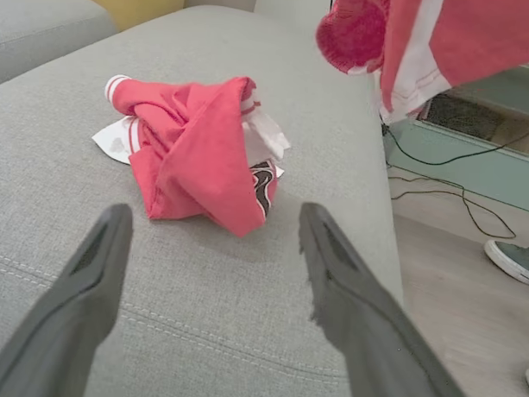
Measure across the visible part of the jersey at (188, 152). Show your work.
Actual size ≈ 11.4 cm
Endpoints: (175, 219), (202, 85)
Size in pixels = √((202 - 175)² + (219 - 85)²) = 137 px
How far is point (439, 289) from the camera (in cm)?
92.8
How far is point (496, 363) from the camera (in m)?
0.777
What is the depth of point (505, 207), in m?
1.334
